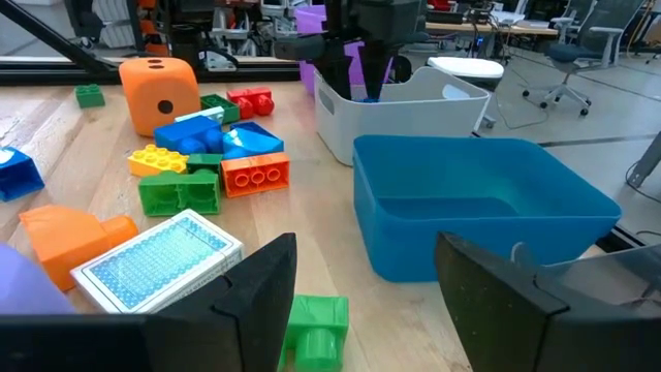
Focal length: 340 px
(1) depth from camera for the green brick at column 315, row 326
Give it in centimeters.
Solution: 18.6 centimetres
(2) Is the spot at column 492, row 180 more than 20 centimetres from where the picture was taken? Answer yes or no.
Solution: yes
(3) What is the true 3D distance from the spot at column 128, row 169 to the green brick at column 315, row 326? Give it in centimeters.
Solution: 28.4 centimetres
(4) is the camera less than 100 centimetres away from the spot at column 490, row 67
Answer yes or no.
Solution: no
(5) From the camera, how far is the spot at column 560, row 152? Give it in centimeters.
Solution: 247.2 centimetres
(6) Check whether the distance from the camera to the spot at column 459, row 14 exceeds 400 centimetres. Answer yes or no.
Solution: no
(7) camera to the spot at column 315, row 202 distance pls
Give it in centimeters.
Solution: 33.3 centimetres
